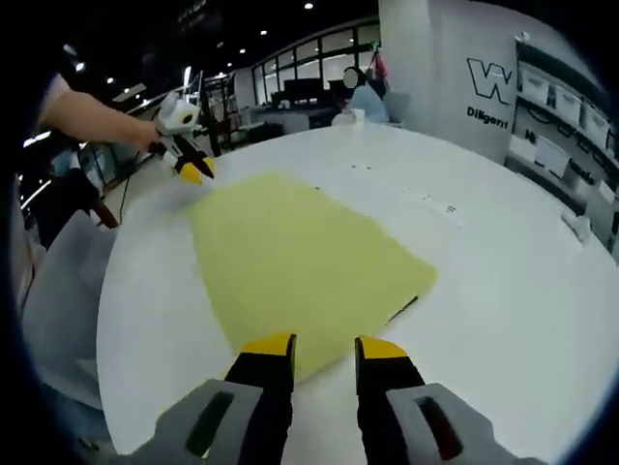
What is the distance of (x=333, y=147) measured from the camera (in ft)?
1.840

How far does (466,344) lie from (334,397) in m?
0.126

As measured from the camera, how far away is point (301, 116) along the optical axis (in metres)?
1.978

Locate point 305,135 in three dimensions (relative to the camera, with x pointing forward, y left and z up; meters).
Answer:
(0.732, 0.060, 0.425)

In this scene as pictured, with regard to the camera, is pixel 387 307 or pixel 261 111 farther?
pixel 261 111

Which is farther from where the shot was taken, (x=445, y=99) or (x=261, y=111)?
(x=261, y=111)

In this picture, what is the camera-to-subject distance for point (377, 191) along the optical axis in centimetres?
34.2

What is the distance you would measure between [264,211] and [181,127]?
249mm

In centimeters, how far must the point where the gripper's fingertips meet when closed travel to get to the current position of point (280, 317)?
6.7

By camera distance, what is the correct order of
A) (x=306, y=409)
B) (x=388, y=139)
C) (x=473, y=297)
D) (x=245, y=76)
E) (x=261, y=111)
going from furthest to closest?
(x=245, y=76) → (x=261, y=111) → (x=388, y=139) → (x=473, y=297) → (x=306, y=409)

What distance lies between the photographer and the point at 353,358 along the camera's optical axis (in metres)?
0.144

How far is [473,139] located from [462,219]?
2299mm

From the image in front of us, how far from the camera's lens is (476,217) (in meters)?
0.275

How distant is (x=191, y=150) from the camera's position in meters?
0.317

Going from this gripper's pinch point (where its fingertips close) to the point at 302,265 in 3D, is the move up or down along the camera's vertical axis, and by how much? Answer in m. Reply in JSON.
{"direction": "up", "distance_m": 0.030}

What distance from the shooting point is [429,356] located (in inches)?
5.33

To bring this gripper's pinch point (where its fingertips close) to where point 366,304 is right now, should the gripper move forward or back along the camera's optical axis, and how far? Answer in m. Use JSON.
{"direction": "forward", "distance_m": 0.049}

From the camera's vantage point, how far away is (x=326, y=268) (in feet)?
0.703

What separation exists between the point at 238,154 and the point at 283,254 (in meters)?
0.541

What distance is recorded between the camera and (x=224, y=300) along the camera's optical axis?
19.1 centimetres

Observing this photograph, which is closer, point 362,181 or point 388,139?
point 362,181

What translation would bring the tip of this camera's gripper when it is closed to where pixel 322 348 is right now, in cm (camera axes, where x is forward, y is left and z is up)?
(2.1, 1.0, -2.9)

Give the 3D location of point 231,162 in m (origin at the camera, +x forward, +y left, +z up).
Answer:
(0.550, 0.271, 0.245)

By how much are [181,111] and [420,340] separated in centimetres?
48.3

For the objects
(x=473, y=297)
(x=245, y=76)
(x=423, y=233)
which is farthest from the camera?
(x=245, y=76)

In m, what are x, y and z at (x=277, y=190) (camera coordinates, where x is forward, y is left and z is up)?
(0.362, 0.079, 0.096)

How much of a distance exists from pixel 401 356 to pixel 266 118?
10.385 feet
